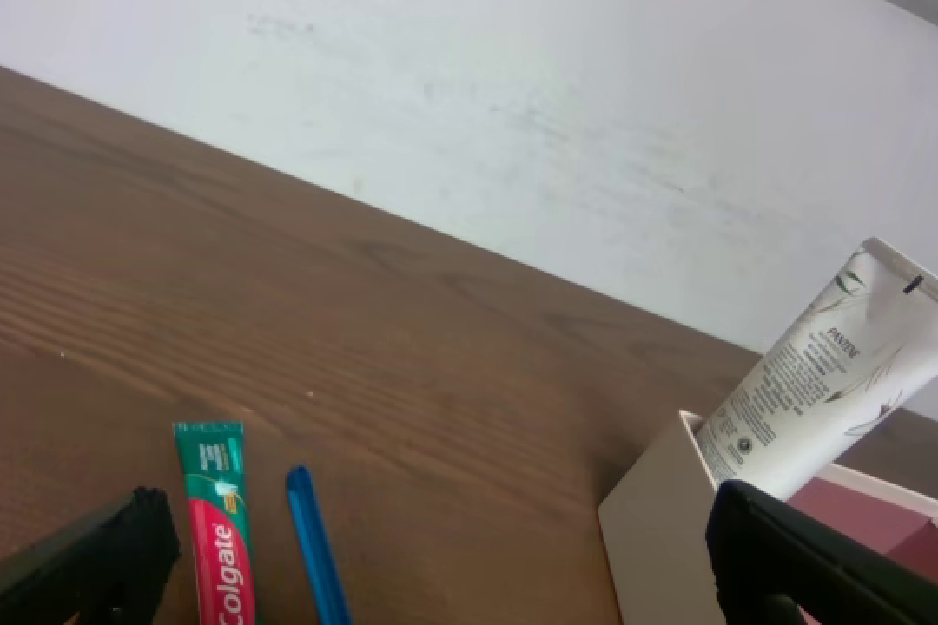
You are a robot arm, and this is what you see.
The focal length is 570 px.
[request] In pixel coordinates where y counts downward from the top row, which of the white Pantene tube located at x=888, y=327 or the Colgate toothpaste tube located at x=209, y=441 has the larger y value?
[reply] The Colgate toothpaste tube
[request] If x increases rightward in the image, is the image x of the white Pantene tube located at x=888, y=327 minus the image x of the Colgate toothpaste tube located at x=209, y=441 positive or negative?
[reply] Positive
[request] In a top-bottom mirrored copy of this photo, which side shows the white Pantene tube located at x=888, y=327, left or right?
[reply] Right
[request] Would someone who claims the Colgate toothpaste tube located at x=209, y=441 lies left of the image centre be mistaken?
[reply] No
